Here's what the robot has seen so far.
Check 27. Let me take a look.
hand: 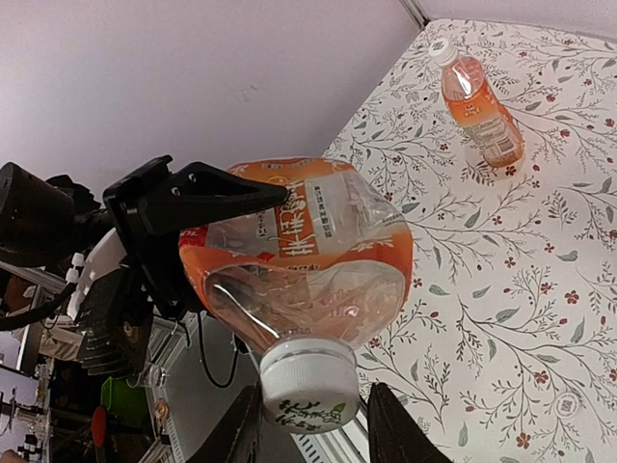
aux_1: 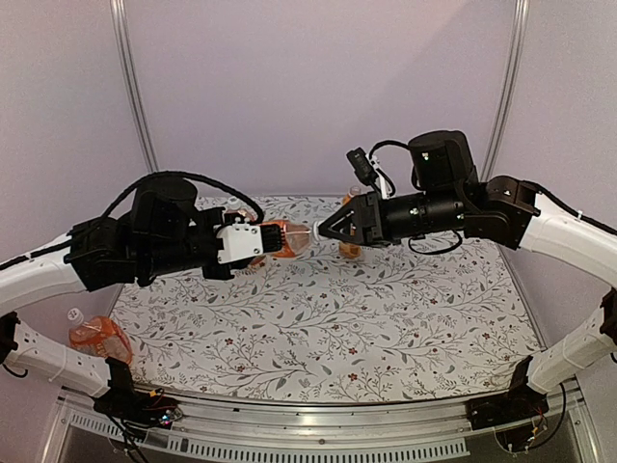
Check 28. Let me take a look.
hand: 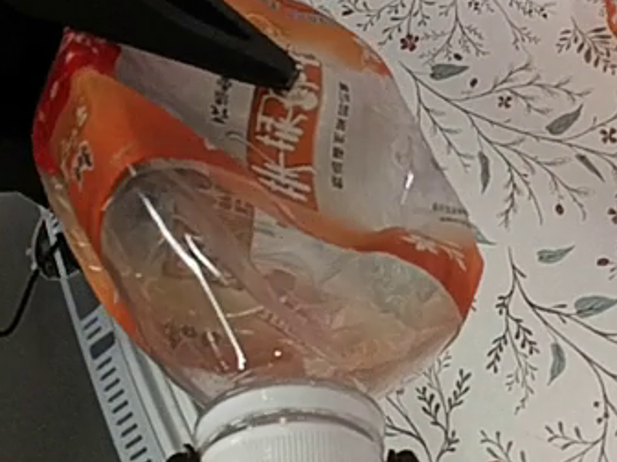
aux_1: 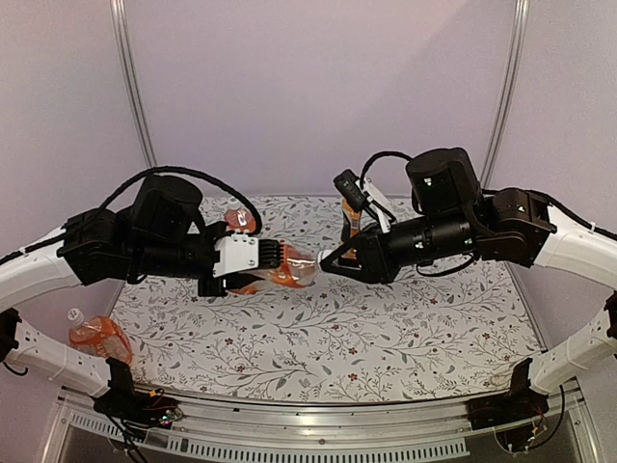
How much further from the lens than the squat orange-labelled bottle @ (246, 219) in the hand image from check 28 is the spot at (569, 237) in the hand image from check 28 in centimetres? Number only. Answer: 28.1
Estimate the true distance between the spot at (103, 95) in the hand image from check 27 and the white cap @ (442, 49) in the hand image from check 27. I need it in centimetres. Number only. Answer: 57.2
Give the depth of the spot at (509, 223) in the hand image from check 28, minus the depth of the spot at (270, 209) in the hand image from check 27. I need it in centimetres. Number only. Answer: 26.0
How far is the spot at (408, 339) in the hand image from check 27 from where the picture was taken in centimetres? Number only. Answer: 41.0
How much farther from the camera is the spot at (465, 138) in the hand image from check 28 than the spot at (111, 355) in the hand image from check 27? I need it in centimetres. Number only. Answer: 35.2
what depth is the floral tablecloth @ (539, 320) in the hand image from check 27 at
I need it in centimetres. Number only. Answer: 30.3
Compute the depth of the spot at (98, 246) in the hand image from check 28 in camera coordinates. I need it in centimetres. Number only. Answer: 11.9
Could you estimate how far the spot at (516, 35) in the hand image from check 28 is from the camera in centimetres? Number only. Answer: 48.0
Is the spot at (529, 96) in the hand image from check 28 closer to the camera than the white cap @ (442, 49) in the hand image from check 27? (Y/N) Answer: N
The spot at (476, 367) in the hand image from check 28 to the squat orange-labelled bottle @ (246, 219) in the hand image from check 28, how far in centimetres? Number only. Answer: 31.3
